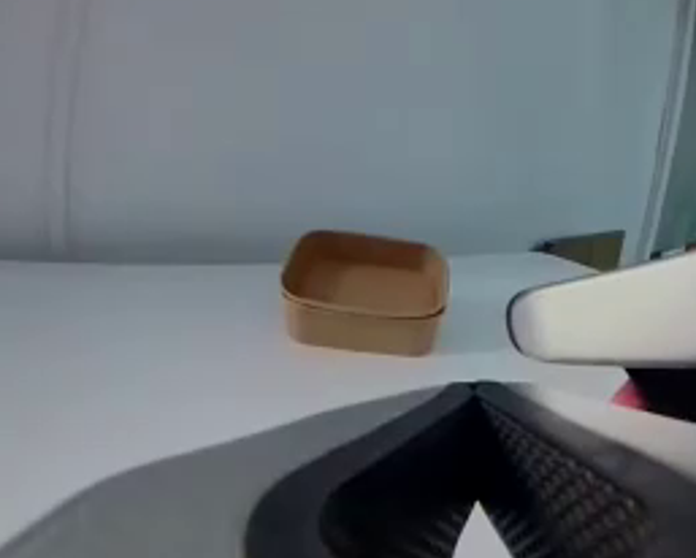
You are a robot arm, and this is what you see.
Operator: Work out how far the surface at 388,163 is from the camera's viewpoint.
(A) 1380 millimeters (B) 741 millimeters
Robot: B
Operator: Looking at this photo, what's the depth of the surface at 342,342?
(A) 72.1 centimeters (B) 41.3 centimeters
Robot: B
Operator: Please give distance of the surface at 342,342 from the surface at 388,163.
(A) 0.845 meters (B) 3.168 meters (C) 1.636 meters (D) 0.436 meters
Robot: D
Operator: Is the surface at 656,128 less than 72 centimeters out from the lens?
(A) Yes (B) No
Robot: B
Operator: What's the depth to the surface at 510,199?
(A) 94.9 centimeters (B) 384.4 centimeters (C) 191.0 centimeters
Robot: A
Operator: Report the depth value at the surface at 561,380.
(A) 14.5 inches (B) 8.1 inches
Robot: A
